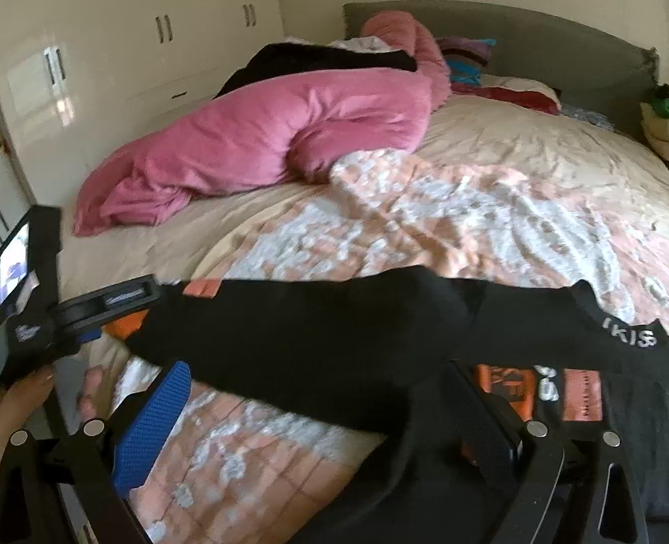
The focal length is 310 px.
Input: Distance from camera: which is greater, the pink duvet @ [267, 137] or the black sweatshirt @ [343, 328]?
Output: the pink duvet
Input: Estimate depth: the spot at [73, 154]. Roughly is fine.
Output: roughly 123 cm
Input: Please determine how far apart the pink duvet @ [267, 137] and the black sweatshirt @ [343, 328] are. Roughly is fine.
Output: roughly 39 cm
